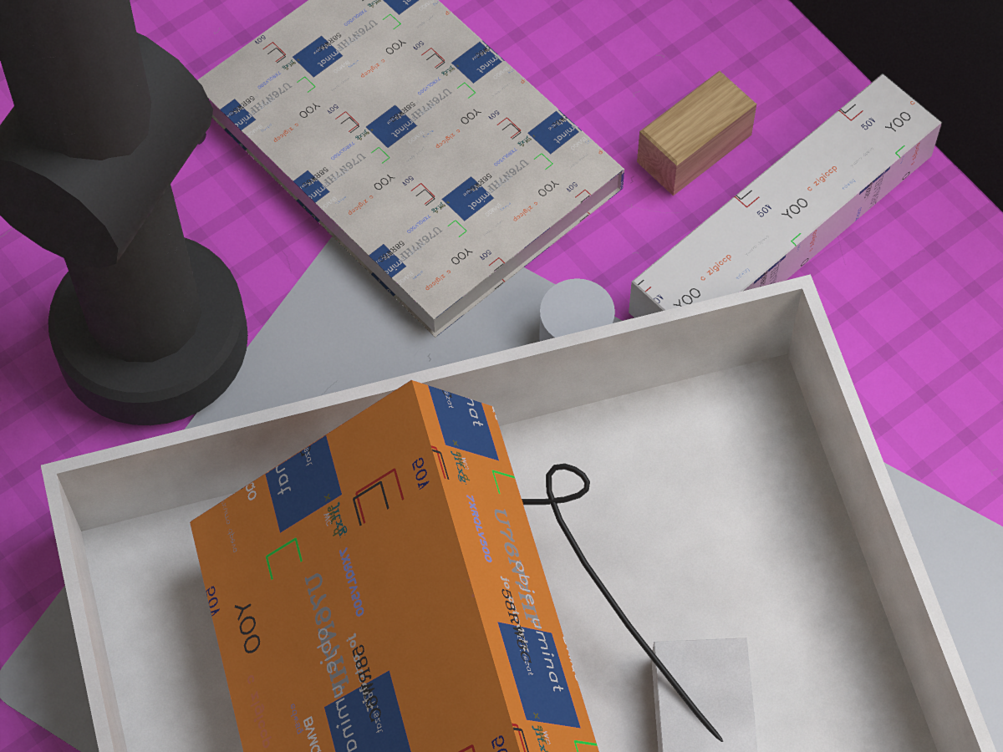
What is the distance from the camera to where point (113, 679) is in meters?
1.152

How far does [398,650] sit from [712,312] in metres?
0.254

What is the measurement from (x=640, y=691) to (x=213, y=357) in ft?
0.926

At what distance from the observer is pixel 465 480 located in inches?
41.78

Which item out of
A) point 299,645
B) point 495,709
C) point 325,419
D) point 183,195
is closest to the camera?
point 495,709

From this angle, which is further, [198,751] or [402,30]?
[402,30]

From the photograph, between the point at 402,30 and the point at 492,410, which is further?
the point at 402,30

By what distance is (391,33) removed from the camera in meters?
1.308

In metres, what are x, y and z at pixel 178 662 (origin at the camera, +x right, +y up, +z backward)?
(-0.163, -0.145, -1.156)

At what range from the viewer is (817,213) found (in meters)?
1.235

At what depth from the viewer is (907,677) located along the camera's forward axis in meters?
1.150

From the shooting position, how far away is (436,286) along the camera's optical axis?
48.53 inches

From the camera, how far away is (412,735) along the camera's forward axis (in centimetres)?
102.3

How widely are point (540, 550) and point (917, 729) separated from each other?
0.690ft

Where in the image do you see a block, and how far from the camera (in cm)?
[696,133], 126.2 cm

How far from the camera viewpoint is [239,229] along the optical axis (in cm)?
127.6

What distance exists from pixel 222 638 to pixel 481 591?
0.503 feet

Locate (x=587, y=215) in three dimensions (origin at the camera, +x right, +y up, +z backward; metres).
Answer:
(0.048, 0.090, -1.276)
